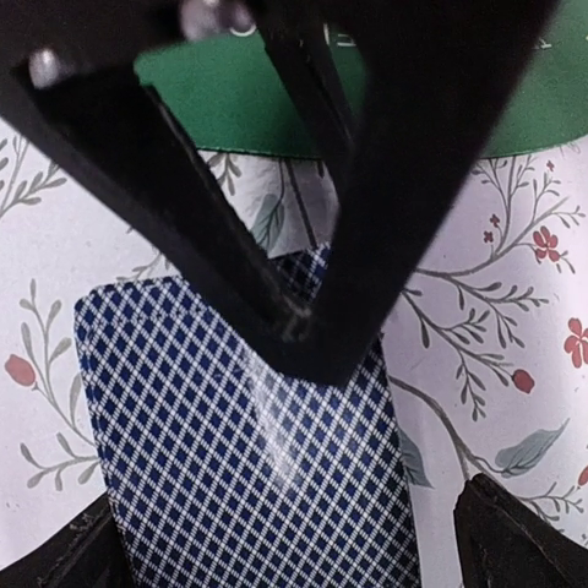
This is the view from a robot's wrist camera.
Within 0.034 metres, is the end effector aimed at the floral cloth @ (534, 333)? -> no
Estimate depth: the floral cloth. -> roughly 0.118 metres
